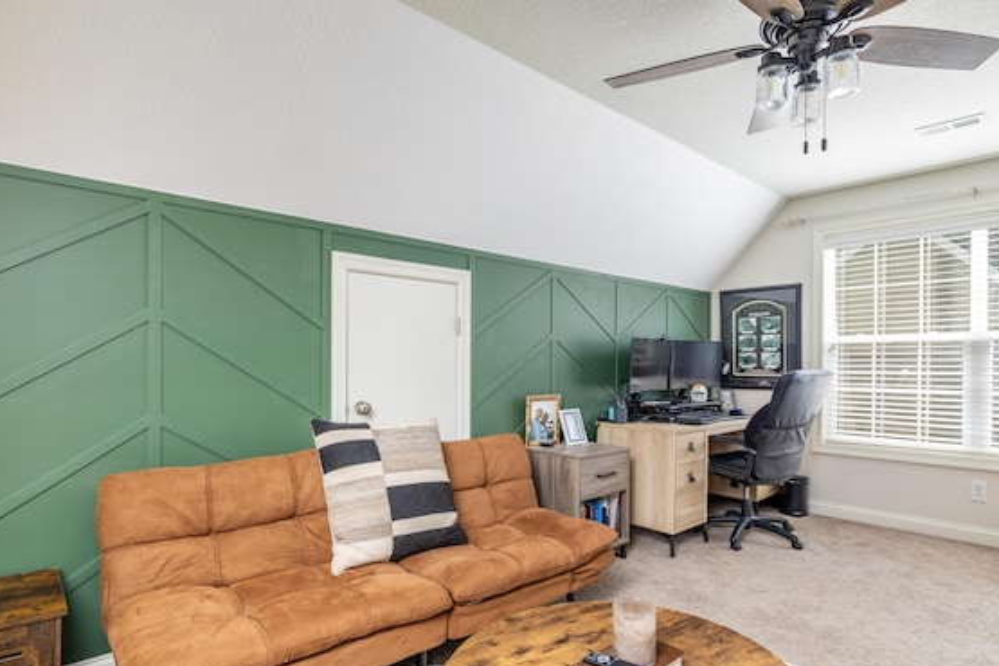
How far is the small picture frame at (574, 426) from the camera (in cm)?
365.8
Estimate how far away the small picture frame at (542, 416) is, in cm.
357.0
